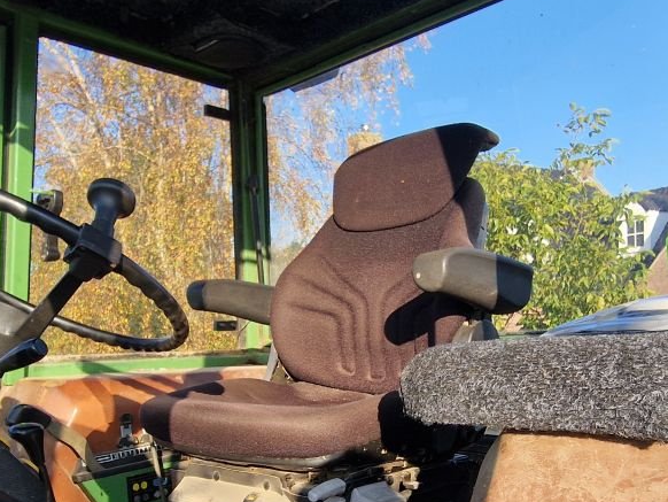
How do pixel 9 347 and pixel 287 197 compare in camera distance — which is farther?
pixel 287 197

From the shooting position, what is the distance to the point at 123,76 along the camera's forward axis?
2782 mm

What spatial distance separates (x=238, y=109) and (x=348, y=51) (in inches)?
21.0

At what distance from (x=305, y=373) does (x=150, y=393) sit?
20.6 inches

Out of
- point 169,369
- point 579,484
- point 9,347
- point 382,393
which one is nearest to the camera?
point 579,484

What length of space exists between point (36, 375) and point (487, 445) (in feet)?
4.67

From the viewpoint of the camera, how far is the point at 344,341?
6.81 feet

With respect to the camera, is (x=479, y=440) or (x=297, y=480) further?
(x=479, y=440)

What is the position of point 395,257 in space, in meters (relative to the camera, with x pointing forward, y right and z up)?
(2.06, 0.17, -0.03)

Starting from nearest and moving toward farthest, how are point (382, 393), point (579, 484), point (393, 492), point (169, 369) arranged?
point (579, 484) → point (393, 492) → point (382, 393) → point (169, 369)

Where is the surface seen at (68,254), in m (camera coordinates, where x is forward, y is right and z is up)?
(1.39, -0.52, -0.01)

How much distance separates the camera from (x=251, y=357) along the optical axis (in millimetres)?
2923

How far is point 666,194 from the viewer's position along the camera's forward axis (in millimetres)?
2497

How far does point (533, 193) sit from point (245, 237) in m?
1.17

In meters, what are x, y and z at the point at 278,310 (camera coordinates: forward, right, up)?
(2.17, -0.17, -0.18)

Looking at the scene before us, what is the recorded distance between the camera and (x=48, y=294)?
138cm

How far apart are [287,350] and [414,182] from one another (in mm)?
607

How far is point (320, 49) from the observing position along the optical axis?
2803 millimetres

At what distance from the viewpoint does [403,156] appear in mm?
2155

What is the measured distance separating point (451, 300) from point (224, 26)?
1.42 meters

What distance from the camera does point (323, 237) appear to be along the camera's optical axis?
89.3 inches

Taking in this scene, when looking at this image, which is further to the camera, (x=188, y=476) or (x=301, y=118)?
(x=301, y=118)

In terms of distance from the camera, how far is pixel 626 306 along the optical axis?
4.99 feet
